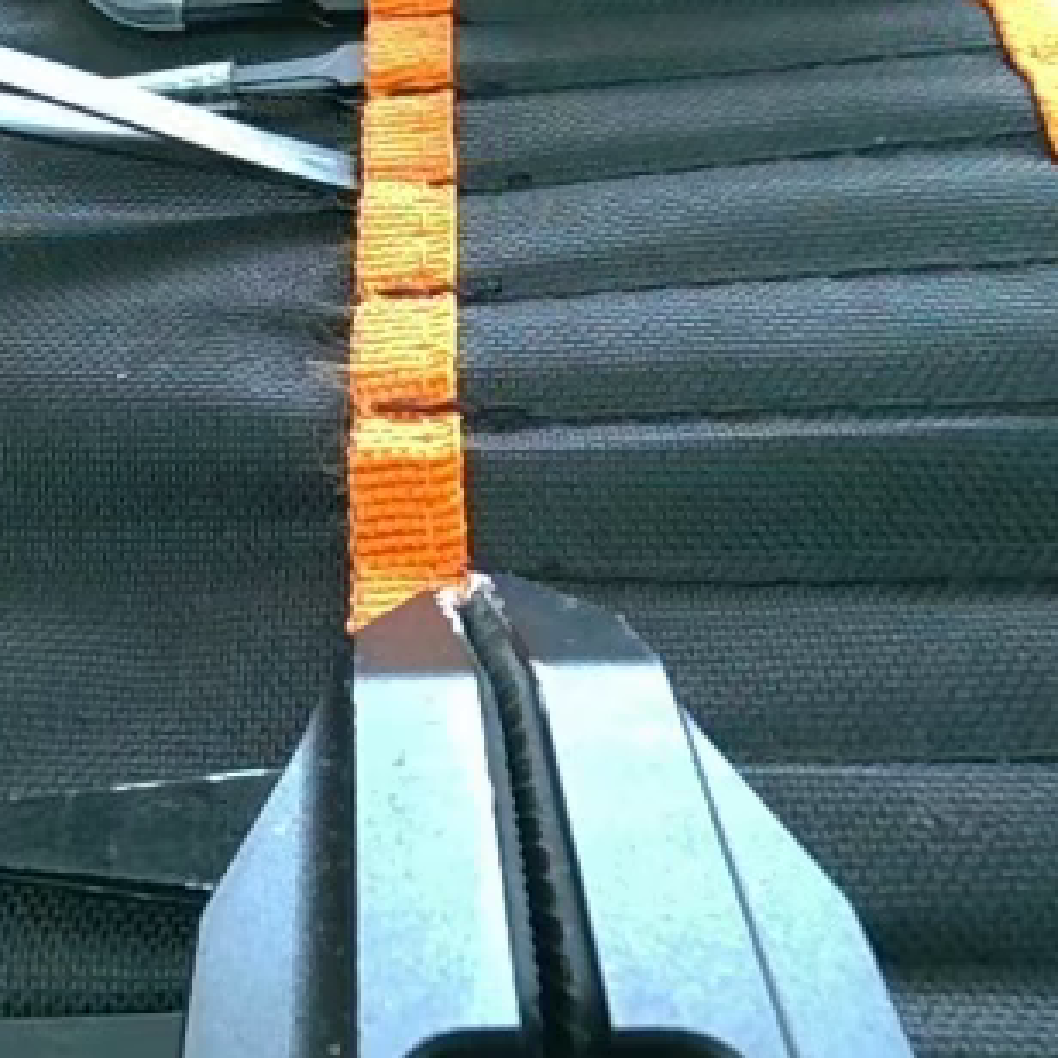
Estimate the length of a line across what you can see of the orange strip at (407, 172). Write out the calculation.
True size: about 1.0 cm
Edges: (361, 174), (453, 171)
Apparent size = sqrt((453 - 361)^2 + (174 - 171)^2) = 92 px
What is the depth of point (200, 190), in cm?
15.0
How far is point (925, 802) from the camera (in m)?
0.102
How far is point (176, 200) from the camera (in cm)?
14.9
